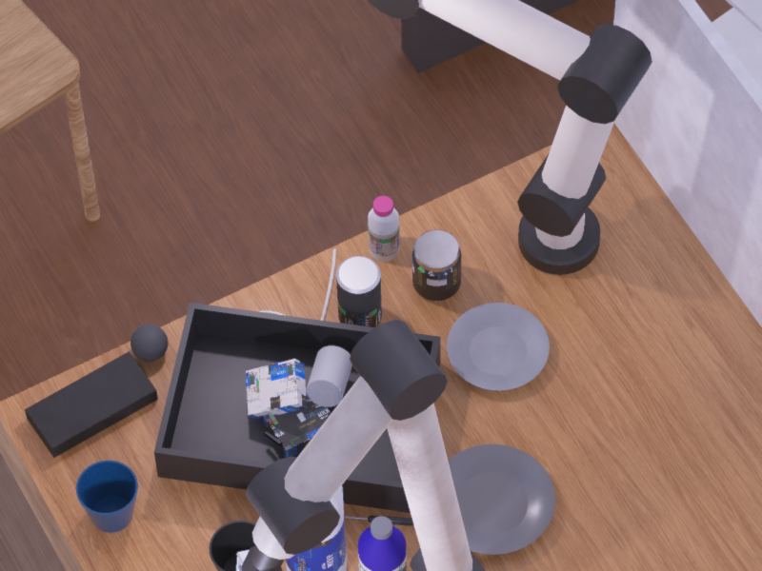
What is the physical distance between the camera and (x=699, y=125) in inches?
181.74

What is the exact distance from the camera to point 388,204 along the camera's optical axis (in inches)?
185.87

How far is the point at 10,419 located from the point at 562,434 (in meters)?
0.823

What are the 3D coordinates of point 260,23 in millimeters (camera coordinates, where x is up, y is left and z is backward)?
(512, 235, -6114)

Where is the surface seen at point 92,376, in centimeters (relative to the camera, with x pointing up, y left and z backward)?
(-13.6, 43.0, -467.9)

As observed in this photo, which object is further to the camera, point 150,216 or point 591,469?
point 150,216

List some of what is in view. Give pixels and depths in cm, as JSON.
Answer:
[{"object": "cup", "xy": [108, 494], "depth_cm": 459.8}, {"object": "bottle", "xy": [384, 229], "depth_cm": 474.0}]

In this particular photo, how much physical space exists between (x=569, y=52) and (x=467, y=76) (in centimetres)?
164.8

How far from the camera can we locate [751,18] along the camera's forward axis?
209.62 inches

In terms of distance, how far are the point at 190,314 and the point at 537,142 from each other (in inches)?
56.50

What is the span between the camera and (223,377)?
4706 mm

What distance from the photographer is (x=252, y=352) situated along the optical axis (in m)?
4.728

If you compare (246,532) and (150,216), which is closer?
(246,532)

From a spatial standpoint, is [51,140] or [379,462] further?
[51,140]

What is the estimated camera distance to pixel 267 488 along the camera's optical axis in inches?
153.65

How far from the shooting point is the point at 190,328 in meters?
4.670

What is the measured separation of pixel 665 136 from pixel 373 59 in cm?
138.8

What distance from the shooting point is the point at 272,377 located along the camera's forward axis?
4629 millimetres
